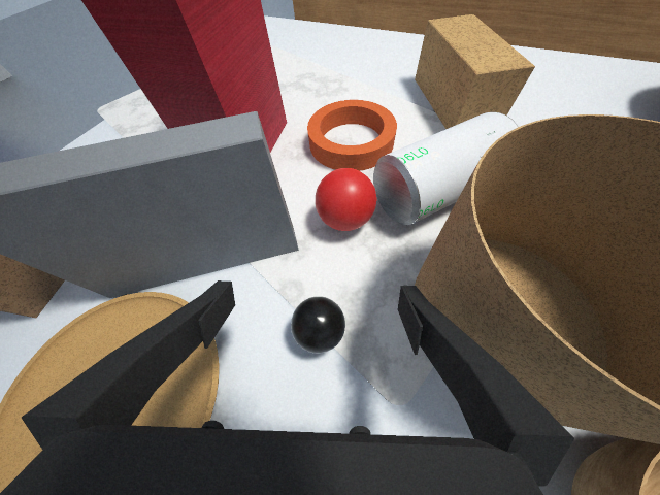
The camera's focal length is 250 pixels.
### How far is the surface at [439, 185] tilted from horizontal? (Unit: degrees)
53

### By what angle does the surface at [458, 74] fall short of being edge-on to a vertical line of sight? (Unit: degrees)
0

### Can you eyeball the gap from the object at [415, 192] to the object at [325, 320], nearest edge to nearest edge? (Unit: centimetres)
9.7

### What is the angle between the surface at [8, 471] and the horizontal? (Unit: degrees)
26

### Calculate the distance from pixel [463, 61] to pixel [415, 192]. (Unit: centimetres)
18.6

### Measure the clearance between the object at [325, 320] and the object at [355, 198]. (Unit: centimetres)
6.5

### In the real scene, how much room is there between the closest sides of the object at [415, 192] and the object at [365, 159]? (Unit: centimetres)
3.4

